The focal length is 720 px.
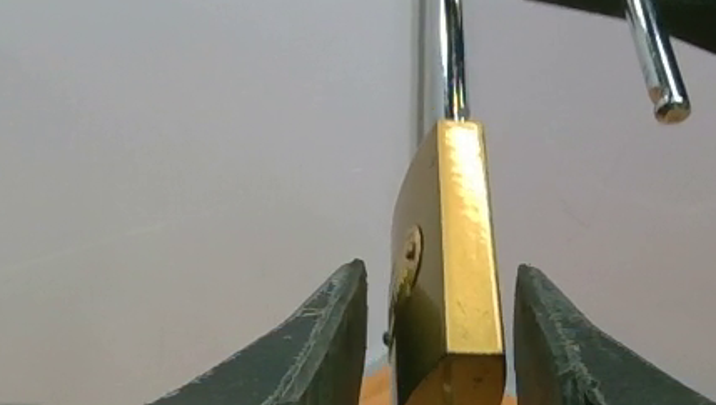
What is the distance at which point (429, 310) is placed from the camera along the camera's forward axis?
0.353 ft

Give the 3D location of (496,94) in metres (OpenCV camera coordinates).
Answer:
(0.155, -0.121, 0.791)

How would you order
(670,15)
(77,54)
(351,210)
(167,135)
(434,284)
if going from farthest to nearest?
(351,210) → (167,135) → (77,54) → (670,15) → (434,284)

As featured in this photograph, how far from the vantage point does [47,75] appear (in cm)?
55.4

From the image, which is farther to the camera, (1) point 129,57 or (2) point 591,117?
(2) point 591,117

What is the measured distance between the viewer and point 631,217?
2.325 feet

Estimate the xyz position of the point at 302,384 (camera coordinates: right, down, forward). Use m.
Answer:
(-0.006, 0.022, 0.087)

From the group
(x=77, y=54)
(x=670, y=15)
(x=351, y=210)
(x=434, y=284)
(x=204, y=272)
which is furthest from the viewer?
(x=351, y=210)

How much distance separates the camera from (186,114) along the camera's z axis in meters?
0.64

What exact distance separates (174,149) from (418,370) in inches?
22.12

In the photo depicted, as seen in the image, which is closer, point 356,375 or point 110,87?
point 356,375

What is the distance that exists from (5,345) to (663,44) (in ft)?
1.84

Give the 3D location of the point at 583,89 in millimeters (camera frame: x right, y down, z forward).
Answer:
(230, -116, 715)

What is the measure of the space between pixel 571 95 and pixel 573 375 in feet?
2.23

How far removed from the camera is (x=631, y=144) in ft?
2.27

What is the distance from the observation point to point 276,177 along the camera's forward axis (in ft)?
2.38

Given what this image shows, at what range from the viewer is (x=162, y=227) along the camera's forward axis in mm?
646

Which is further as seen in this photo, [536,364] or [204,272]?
[204,272]

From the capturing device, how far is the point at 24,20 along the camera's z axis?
53.5 cm

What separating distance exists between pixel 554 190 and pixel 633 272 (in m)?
0.12

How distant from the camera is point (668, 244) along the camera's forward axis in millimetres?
688

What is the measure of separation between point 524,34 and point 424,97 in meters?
0.15

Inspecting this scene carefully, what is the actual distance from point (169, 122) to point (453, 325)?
0.56m
